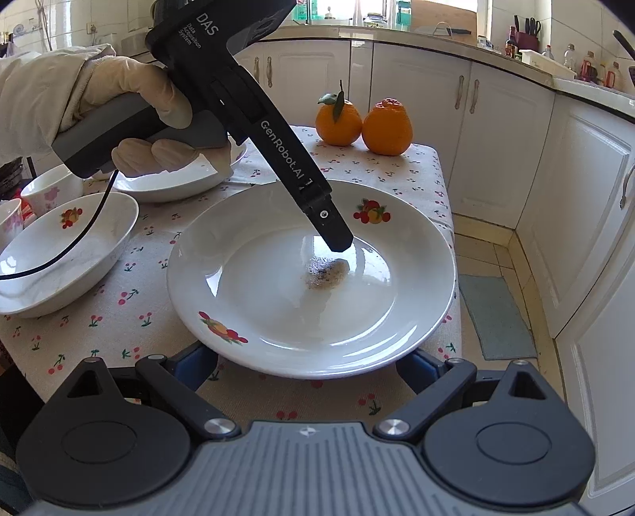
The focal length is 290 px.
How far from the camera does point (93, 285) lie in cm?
18.2

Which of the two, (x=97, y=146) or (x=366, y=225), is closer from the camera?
(x=97, y=146)

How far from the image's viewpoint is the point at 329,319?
157 mm

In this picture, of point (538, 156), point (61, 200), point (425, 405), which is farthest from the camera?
point (538, 156)

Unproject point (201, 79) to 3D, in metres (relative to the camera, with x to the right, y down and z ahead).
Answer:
(-0.057, -0.104, 0.127)

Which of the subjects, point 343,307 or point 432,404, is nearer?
point 432,404

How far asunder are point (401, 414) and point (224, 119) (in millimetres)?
164

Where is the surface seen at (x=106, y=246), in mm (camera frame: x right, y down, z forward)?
(-193, -25, 237)

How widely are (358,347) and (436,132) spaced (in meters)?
1.142

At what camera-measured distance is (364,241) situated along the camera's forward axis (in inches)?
8.06

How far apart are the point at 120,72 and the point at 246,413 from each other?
21.4 cm

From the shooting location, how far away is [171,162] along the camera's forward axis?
0.163m

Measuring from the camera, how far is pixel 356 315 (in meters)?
0.158

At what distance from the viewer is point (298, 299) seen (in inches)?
6.59

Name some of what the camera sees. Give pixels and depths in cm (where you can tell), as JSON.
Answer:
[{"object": "cup", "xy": [52, 191]}, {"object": "cherry-print table", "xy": [119, 318], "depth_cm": 17.6}, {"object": "floor mat", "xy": [496, 314], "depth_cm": 87.8}, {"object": "white plate", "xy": [278, 318], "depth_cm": 15.8}]

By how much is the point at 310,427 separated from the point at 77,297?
0.683ft

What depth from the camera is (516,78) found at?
2.332ft

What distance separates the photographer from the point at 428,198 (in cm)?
32.1
